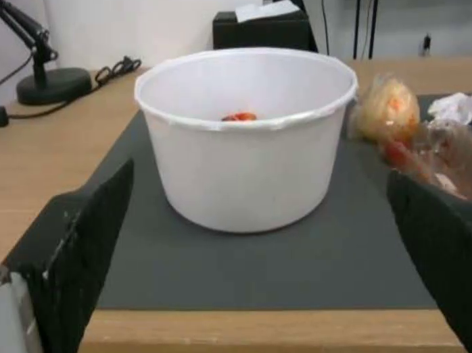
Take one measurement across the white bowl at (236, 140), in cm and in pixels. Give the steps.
Physical size ≈ 17.0 cm
Edges: (153, 146), (340, 134)
Size in the image = √((340 − 153)² + (146 − 134)²) = 187 px
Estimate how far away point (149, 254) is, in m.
0.296
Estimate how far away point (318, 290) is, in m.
0.255
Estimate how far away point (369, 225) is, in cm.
30.8
